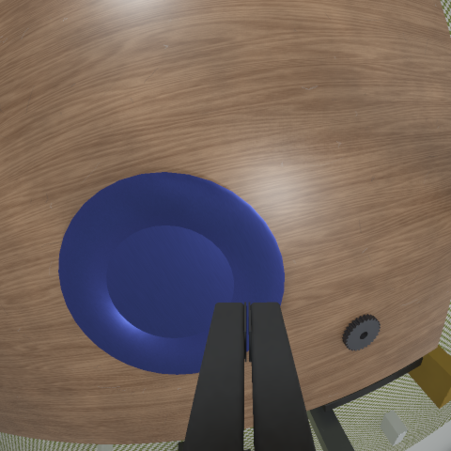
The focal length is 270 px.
Calculate the end-effector-frame translation, excluding approach, that aligns the gripper with the gear.
A. 13 centimetres to the right; 11 centimetres up B. 13 centimetres to the left; 11 centimetres down C. 13 centimetres to the left; 11 centimetres up D. 13 centimetres to the right; 11 centimetres down
D. 13 centimetres to the right; 11 centimetres down
Is the gap between the fingertips and the plate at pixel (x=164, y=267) smaller than 5.6 centimetres?
A. No B. Yes
A. No
Tell me which way, left or right, the TCP should go for point (x=426, y=76).
A. right B. left
A. right
How much should the claw move across and up or down to aim at point (x=99, y=12)?
A. 12 centimetres to the right; 20 centimetres down B. 12 centimetres to the left; 20 centimetres up C. 12 centimetres to the left; 20 centimetres down D. 12 centimetres to the right; 20 centimetres up
B. 12 centimetres to the left; 20 centimetres up
To point the jaws dead-on at point (x=403, y=51), how much should they move horizontally and vertically in the gripper's frame?
A. 16 centimetres to the left; 20 centimetres up B. 16 centimetres to the right; 20 centimetres up C. 16 centimetres to the right; 20 centimetres down D. 16 centimetres to the left; 20 centimetres down
B. 16 centimetres to the right; 20 centimetres up
how far in front of the tool tip is the gear, along the approach
A. 15 centimetres B. 8 centimetres C. 5 centimetres D. 26 centimetres
A. 15 centimetres
Please tell me the depth of point (x=403, y=51) as seen from the camera.
A. 20 centimetres B. 11 centimetres
A. 20 centimetres
Vertical misalignment, gripper frame, to point (x=426, y=76): how much and which way?
A. 18 centimetres down B. 18 centimetres up
B. 18 centimetres up
